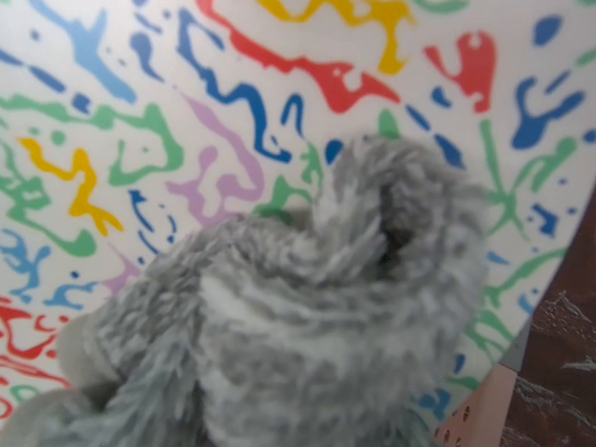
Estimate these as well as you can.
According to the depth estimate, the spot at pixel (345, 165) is 6.8 cm from the camera.
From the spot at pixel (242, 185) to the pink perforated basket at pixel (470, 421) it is 17.7 cm.
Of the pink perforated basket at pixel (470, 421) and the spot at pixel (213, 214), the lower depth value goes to the spot at pixel (213, 214).
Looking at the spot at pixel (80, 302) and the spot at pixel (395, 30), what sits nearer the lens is the spot at pixel (395, 30).
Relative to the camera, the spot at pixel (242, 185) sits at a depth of 7.4 cm.
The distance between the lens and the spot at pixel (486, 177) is 7.3 cm.
